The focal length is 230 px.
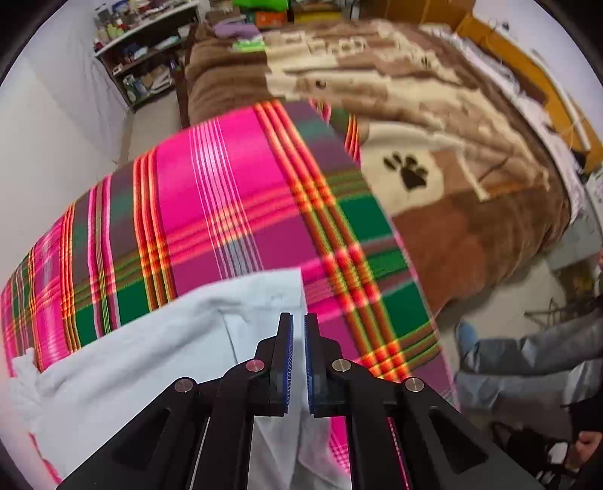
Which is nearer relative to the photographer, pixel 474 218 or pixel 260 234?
pixel 260 234

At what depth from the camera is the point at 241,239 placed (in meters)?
0.174

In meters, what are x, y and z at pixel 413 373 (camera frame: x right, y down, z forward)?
(0.087, 0.089, 0.150)

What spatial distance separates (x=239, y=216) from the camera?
178 mm

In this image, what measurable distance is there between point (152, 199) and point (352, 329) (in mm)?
208

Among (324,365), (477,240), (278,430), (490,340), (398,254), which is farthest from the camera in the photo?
(490,340)

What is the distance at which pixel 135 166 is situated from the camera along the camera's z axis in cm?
19.2

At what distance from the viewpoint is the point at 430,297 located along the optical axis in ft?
1.349

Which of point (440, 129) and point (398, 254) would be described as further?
point (440, 129)

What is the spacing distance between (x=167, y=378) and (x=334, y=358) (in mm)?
144

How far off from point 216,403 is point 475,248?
0.591 metres

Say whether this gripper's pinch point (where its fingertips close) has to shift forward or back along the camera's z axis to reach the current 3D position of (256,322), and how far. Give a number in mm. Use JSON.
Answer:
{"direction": "forward", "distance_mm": 26}

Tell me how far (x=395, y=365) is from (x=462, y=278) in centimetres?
39.2

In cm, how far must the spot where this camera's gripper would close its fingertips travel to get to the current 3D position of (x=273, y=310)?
3.3

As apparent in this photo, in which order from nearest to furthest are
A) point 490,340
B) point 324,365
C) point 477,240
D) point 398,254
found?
point 324,365 → point 398,254 → point 477,240 → point 490,340

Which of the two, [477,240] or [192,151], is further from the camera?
[477,240]

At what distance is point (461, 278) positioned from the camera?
42.3 centimetres

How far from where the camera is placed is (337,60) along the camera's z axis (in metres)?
0.666

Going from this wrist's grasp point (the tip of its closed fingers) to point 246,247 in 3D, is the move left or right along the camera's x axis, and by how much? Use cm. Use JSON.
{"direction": "left", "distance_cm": 4.1}

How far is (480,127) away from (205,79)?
948 mm

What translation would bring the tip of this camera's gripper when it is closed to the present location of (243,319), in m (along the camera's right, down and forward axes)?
(-0.041, 0.008, 0.026)

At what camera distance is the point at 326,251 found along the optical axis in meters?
0.171

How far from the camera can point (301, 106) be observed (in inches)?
8.70

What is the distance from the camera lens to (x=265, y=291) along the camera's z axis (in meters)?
0.161

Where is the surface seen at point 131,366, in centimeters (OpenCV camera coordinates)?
(-14.2, 9.0, 14.0)

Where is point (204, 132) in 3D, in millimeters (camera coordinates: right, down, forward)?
(-101, -132, 201)

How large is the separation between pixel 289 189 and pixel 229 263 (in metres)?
0.076
